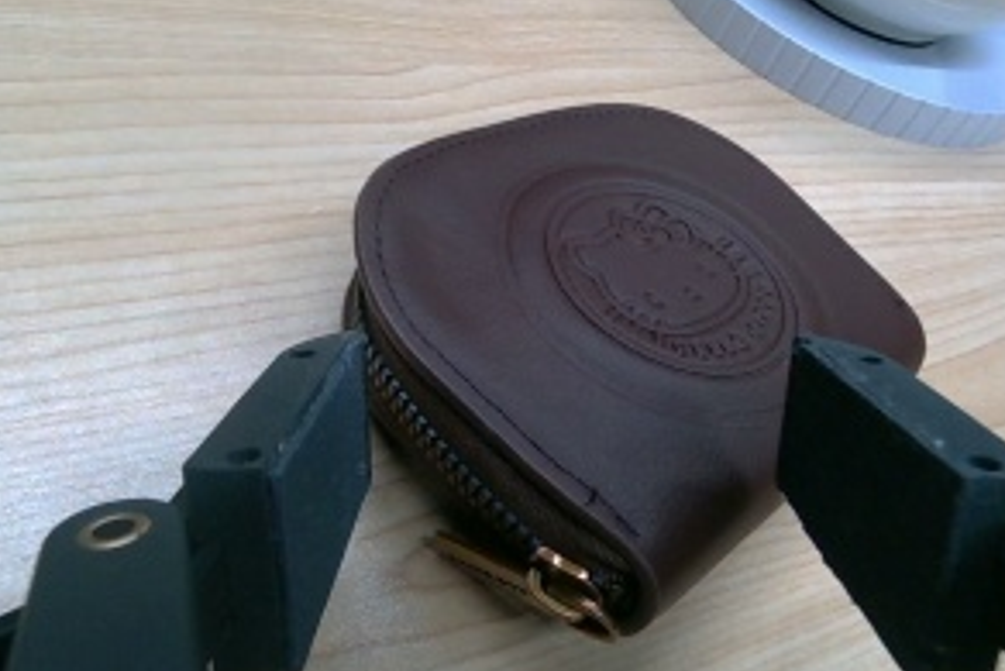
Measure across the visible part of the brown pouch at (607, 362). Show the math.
Real size ≈ 8.5 cm
Edges: (400, 156), (763, 518)
Size in the image = √((763 - 400)² + (518 - 156)²) = 513 px
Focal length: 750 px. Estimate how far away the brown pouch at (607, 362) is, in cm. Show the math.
Depth = focal length × real size / size in the image = 750 × 8.5 / 513 = 12.4 cm
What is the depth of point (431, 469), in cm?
11.8
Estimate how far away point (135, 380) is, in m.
0.13
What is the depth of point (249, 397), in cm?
8.0
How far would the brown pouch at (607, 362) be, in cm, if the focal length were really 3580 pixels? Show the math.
Depth = focal length × real size / size in the image = 3580 × 8.5 / 513 = 59.3 cm
